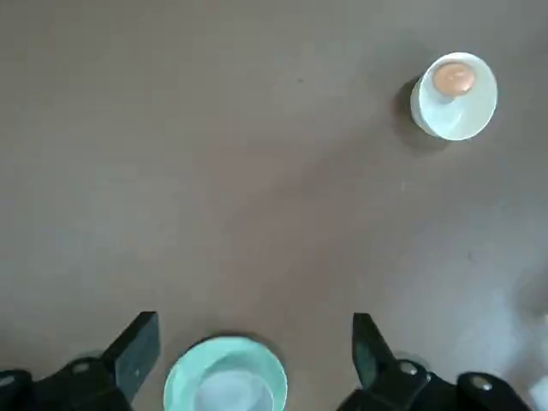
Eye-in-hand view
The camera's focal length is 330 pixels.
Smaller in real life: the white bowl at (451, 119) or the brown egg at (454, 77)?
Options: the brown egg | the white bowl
the brown egg

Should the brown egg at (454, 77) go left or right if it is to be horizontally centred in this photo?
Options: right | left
left

